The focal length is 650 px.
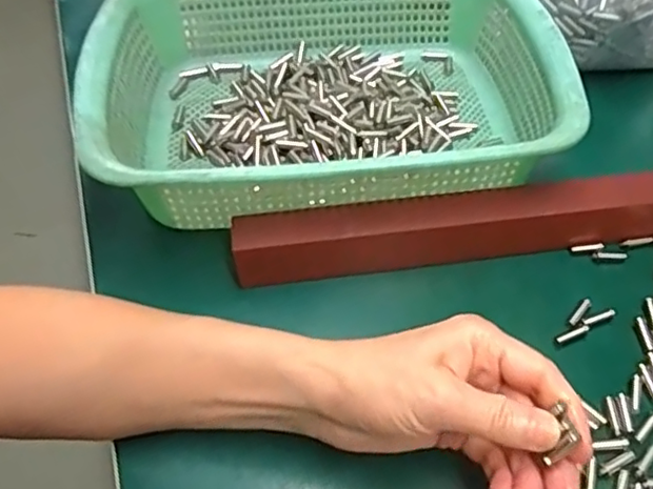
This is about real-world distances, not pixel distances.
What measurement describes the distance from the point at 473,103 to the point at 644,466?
281 mm

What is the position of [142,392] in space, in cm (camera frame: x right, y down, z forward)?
(-8.3, 6.7, 30.4)

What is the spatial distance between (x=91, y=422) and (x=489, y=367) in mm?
189

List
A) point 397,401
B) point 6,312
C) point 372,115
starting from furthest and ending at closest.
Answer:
point 372,115 → point 6,312 → point 397,401

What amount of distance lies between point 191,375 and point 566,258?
0.240 m

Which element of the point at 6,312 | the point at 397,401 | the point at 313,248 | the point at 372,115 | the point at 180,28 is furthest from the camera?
the point at 180,28

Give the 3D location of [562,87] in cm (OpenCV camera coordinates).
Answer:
(14.5, -9.6, 38.3)

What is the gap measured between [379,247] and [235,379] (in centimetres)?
12.6

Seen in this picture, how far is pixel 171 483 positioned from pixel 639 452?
0.231m

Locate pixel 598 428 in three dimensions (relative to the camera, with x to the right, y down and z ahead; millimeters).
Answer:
(140, 95, 324)

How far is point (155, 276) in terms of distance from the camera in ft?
1.376

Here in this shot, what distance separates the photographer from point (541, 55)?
41.5 cm

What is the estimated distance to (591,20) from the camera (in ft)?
1.511

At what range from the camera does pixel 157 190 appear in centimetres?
36.9

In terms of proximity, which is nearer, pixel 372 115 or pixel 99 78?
pixel 99 78

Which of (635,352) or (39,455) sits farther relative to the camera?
(39,455)

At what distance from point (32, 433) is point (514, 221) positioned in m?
0.280

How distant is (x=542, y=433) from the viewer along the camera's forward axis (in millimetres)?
258

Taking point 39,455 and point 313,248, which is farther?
point 39,455

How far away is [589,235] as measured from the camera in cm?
39.9

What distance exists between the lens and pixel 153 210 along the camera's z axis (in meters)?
0.389

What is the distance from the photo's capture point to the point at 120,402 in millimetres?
310

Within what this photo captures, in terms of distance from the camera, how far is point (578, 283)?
38.3 cm
